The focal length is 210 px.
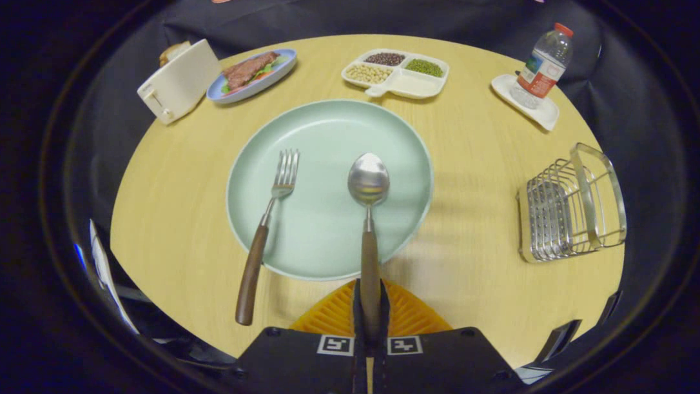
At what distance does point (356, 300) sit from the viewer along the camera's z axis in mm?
108

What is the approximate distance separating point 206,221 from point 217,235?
0.033 metres

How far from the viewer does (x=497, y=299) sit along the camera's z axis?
0.139 m

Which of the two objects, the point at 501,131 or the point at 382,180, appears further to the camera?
the point at 501,131

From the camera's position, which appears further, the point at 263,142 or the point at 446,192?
the point at 263,142

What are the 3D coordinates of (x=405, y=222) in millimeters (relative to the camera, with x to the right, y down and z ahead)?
(49, 26, 179)

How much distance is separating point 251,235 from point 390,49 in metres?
0.442

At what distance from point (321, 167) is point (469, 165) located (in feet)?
0.545

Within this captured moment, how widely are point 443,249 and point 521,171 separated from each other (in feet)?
0.505

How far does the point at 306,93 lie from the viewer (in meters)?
0.291

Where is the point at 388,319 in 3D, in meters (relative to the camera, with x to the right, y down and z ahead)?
(0.017, 0.071, 0.086)

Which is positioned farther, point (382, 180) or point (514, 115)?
point (514, 115)

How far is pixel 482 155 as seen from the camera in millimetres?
206

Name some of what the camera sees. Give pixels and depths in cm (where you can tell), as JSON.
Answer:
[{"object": "spoon", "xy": [368, 180], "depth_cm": 19.3}, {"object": "pale green plate", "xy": [320, 238], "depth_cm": 18.9}, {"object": "orange ribbed mat", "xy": [333, 316], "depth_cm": 9.2}, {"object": "wire cutlery holder", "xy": [570, 212]}, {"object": "white toaster", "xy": [178, 80]}, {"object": "water bottle", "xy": [543, 68]}]

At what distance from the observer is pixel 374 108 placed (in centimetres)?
22.2

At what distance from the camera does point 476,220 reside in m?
0.177

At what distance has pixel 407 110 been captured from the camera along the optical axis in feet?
0.822

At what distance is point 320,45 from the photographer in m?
0.389
